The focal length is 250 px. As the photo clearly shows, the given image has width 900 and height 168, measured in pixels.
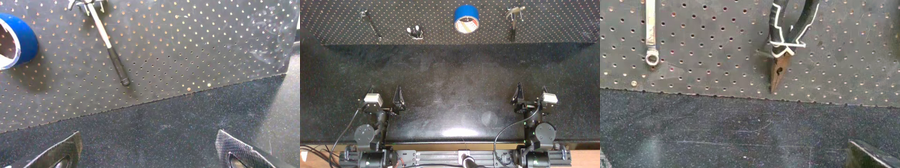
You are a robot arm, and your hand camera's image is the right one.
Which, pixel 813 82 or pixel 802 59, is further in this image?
pixel 813 82

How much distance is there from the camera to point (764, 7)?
319 mm

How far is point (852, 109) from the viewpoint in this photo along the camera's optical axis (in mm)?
418

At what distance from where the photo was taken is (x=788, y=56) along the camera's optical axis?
346mm

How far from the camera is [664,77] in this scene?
0.348 m

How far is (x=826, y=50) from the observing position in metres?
0.365

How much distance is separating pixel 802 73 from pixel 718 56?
0.126 metres

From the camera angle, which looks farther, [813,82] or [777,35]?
[813,82]

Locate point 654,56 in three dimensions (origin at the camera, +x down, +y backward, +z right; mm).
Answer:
(-37, -330, -130)

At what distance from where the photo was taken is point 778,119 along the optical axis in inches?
14.31

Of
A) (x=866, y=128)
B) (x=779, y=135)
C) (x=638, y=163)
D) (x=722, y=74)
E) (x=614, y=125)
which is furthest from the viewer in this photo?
(x=866, y=128)

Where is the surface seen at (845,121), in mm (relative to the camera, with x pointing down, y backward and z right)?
(53, -390, 137)

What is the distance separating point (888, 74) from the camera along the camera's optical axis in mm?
401

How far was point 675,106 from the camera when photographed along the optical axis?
342mm

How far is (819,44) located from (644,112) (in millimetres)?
254

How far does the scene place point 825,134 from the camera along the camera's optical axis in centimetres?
35.7

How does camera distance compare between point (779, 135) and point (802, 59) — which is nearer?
point (779, 135)

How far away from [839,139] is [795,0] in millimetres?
191

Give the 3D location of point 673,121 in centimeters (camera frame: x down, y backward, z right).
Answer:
(4.8, -31.9, -9.9)

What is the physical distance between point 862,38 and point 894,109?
5.89 inches

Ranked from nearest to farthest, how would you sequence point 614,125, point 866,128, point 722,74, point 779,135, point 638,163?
1. point 638,163
2. point 614,125
3. point 779,135
4. point 722,74
5. point 866,128

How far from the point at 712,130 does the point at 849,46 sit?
22.1 cm

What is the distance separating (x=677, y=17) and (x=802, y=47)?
175 millimetres
